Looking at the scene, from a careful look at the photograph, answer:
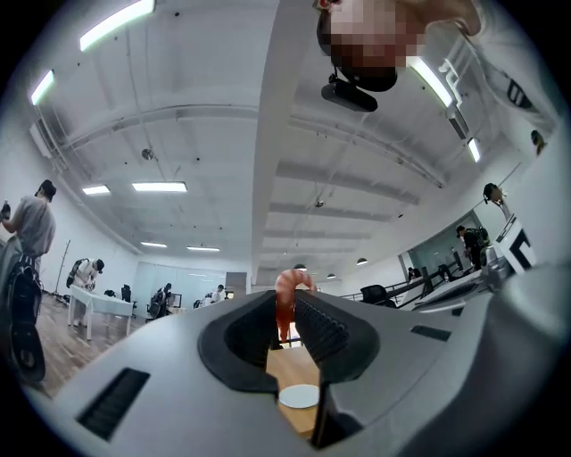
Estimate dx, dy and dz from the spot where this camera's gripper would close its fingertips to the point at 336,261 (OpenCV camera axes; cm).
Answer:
(346.6, 232.9, 834.3)

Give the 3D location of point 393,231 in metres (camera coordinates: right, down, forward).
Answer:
(5.151, 0.263, 5.393)

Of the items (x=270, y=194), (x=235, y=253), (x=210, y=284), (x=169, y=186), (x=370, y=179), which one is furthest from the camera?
(x=235, y=253)

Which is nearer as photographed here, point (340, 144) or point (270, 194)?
point (270, 194)

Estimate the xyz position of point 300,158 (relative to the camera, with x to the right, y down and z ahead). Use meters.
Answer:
(0.334, -1.431, 2.663)

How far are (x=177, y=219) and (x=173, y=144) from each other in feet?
9.842

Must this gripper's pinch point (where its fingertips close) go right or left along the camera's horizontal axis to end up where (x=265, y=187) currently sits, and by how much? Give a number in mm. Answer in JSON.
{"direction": "left", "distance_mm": 202}

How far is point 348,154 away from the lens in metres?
2.591

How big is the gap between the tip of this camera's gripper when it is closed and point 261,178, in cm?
125.8

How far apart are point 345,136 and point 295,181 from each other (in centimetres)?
160.0

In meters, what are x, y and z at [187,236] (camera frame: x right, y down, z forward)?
(-4.208, 0.437, 5.153)

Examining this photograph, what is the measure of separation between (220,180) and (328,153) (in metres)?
2.555

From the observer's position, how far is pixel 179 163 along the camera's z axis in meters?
2.423

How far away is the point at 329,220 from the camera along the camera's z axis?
4.936 metres

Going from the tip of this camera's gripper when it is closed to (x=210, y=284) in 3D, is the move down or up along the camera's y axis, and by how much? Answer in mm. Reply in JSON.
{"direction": "down", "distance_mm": 2358}

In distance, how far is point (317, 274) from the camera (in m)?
8.506

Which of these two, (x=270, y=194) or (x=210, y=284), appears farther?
(x=210, y=284)

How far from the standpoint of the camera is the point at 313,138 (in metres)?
2.261

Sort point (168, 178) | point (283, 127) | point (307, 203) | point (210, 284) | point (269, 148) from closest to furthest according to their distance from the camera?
point (283, 127) → point (269, 148) → point (168, 178) → point (307, 203) → point (210, 284)

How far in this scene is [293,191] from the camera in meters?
3.662

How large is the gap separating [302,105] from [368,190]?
2.915 metres

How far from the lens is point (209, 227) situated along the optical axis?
471.2cm

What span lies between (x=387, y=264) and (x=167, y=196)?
945.2 cm

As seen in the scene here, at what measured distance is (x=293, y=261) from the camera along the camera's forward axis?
25.567ft

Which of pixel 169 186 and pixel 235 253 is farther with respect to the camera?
pixel 235 253

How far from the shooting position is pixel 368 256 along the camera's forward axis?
660.1 cm

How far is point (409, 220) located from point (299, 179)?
5.468 m
